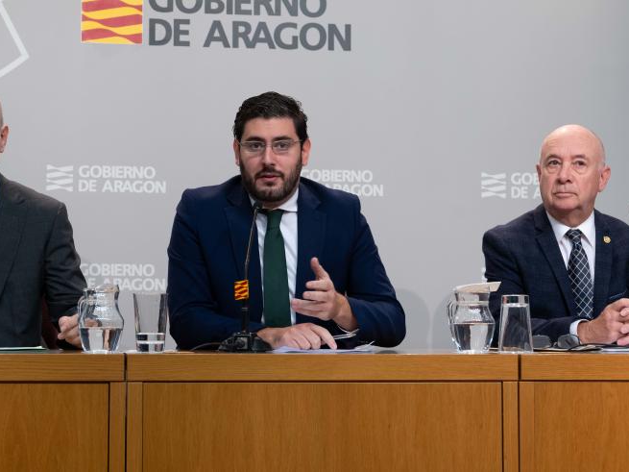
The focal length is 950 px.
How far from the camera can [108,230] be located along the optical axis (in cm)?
398

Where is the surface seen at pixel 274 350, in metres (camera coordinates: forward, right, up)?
(2.33, -0.10, -0.28)

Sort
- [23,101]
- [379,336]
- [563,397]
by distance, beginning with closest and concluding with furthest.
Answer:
[563,397] < [379,336] < [23,101]

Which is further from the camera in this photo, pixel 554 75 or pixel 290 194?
pixel 554 75

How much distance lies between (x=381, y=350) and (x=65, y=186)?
2.04m

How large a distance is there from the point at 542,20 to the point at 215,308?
2.19 metres

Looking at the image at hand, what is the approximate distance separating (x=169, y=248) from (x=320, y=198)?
0.55 meters

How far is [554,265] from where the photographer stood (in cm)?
342

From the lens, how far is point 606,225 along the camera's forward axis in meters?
3.57

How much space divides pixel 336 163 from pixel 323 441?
224 centimetres

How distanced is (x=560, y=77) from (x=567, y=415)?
2.56 metres

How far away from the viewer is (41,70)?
395 centimetres

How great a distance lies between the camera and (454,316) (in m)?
2.40

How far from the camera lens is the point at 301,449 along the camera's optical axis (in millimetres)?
2014

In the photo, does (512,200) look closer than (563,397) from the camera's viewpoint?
No

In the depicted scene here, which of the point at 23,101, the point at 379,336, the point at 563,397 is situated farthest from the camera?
the point at 23,101

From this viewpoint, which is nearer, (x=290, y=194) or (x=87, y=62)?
(x=290, y=194)

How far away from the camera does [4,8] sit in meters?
3.94

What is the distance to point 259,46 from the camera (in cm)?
413

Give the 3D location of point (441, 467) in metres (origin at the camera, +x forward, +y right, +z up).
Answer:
(2.04, 0.27, -0.49)

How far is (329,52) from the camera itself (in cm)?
415

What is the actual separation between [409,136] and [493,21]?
2.13ft

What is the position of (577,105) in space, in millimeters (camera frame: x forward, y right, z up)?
(4322, 1170, 582)
